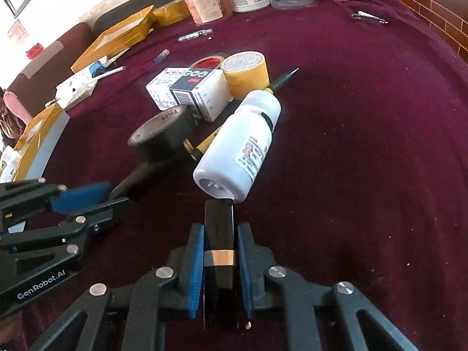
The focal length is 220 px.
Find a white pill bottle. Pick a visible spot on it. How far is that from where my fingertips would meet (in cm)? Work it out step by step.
Where the fingertips would meet: at (223, 231), depth ~ 12.9 cm
White pill bottle: at (227, 170), depth ~ 12.0 cm
Forward = object depth - fingertip depth = 12.0 - 12.9 = -0.9 cm
Right of the fingertips ~ 0.2 cm
Down from the fingertips ~ -3.7 cm
Distance = sqrt(forward**2 + right**2 + down**2) = sqrt((-0.9)**2 + 0.2**2 + (-3.7)**2) = 3.8 cm
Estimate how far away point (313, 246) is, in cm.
10.8
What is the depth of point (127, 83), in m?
0.312
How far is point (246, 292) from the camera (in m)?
0.072
